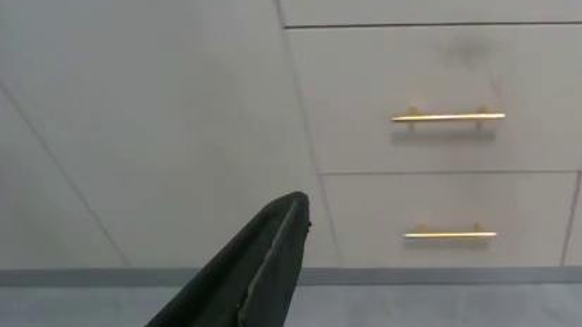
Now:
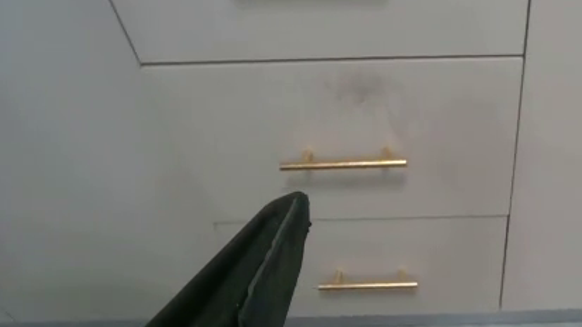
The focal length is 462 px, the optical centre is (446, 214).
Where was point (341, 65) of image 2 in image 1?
[455, 29]
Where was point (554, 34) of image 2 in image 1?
out of view
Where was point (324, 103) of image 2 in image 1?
[435, 63]
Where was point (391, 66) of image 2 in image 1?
[496, 31]
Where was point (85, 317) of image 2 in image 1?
[188, 267]
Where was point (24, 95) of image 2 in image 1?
[183, 55]
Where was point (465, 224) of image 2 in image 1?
[542, 178]
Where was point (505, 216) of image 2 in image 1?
[577, 171]
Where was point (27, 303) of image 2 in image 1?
[141, 252]
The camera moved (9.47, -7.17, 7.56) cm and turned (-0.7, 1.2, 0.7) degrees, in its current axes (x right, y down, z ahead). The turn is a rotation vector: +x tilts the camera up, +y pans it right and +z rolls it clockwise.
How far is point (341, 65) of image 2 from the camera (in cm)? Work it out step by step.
Match in image 1: (455, 29)
Lens distortion: small
Without the rotation = (455, 29) rotated by (0.7, -1.2, -0.7) degrees = (443, 22)
Shift in x = 443 - 341 = 102 px
Pixels from centre = 443 - 446 = -3 px
Depth = (focal length * move right - pixels from centre * move ahead) / shift = (462 * 9.47 - (-3) * 7.56) / 102 = (4375.14 - (-22.68)) / 102 = 4397.82 / 102 = 43.1 cm
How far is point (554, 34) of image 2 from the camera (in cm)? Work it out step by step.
Match in image 1: out of view, so can't triangulate
Estimated depth ≈ 41.5 cm
